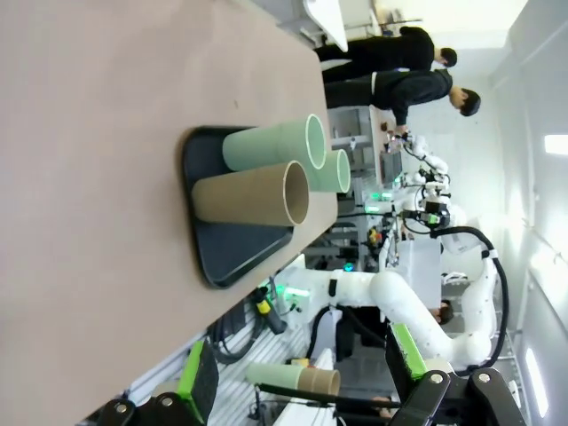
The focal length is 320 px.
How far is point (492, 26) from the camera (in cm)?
299.8
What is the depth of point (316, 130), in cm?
52.4
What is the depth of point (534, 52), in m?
2.389
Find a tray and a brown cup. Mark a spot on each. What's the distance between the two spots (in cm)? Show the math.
Tray: at (240, 252), depth ≈ 58.4 cm
Brown cup: at (252, 193), depth ≈ 40.8 cm
Gap in the image plane ≈ 10.1 cm
Depth gap = 58.4 - 40.8 = 17.6 cm
Straight-line distance = sqrt(gap in the image plane^2 + depth gap^2) = sqrt(10.1^2 + 17.6^2) = 20.3 cm
